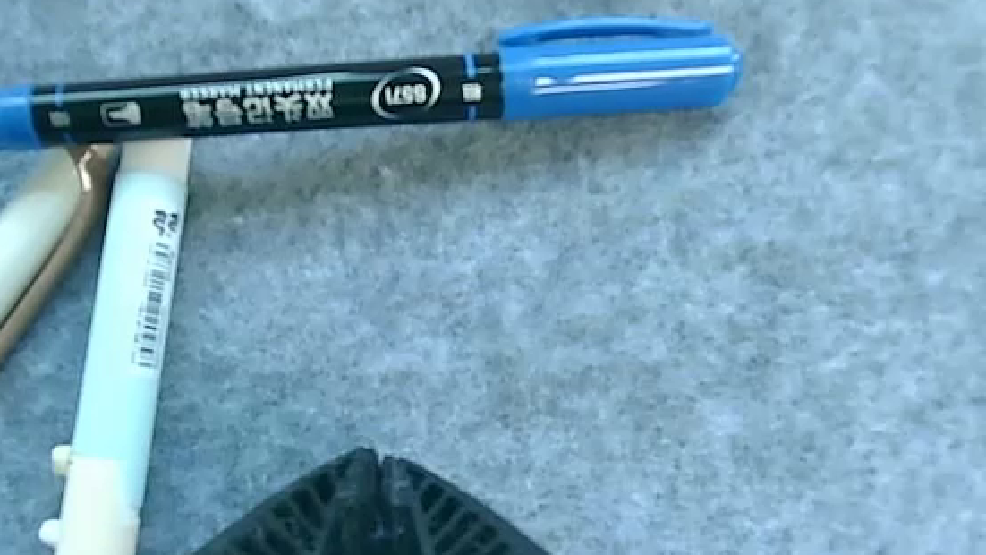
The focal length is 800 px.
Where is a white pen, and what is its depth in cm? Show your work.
Position in the image: (93, 536)
Edges: (77, 410), (153, 421)
Span in the image = sqrt((153 - 77)**2 + (421 - 410)**2) = 77 px
Actual span ~ 1.2 cm
Distance from the camera = focal length * actual span / span in the image = 800 * 1.2 / 77 = 12.5 cm
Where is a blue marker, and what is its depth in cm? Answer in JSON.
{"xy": [569, 68], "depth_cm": 13.2}
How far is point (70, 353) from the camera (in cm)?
14.5
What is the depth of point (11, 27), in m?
0.155
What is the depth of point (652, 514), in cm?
13.4
